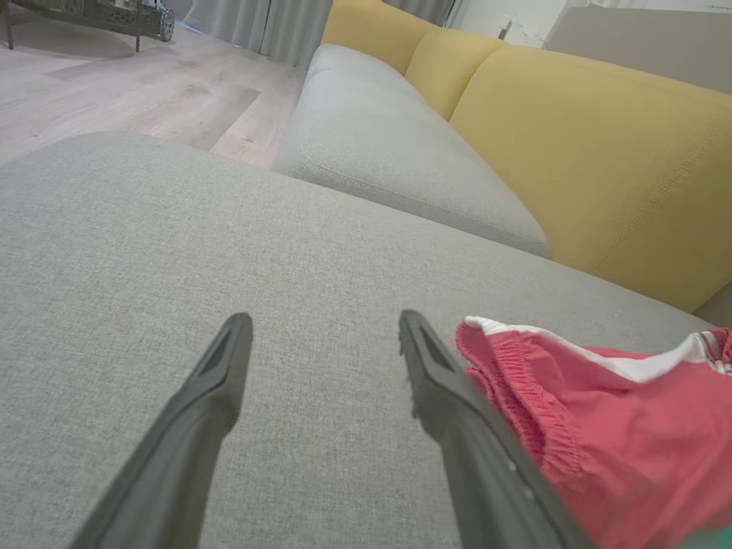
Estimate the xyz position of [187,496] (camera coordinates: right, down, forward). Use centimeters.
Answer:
(-2.9, 3.7, 5.7)

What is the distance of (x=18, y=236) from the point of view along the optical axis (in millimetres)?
221

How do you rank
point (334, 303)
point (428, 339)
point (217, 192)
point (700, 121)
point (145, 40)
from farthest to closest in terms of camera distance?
point (145, 40) → point (700, 121) → point (217, 192) → point (334, 303) → point (428, 339)

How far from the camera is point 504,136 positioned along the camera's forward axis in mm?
1179

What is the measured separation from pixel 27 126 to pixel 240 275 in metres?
1.259

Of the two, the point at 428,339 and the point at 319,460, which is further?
the point at 319,460

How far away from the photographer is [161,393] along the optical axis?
177 millimetres

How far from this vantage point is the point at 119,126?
121.2 cm

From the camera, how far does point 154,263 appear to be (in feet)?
0.797

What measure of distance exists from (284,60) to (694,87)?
3.465 metres

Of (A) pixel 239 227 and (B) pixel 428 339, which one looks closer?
(B) pixel 428 339

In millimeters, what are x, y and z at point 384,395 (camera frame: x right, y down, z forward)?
(11, 75, 231)

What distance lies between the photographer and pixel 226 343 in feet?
0.289

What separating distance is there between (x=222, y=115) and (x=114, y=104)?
1.498 ft

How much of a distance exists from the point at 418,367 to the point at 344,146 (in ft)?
2.204

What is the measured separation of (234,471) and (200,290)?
0.394 feet

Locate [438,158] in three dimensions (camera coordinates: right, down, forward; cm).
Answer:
(15.4, -24.8, 83.2)

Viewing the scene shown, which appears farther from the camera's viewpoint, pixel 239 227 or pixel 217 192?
pixel 217 192

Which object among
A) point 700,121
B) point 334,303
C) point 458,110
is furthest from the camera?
point 458,110

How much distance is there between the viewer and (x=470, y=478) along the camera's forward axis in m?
0.067

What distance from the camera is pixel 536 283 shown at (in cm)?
44.8

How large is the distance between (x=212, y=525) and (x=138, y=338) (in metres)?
0.108

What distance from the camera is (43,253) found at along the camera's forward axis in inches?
8.52
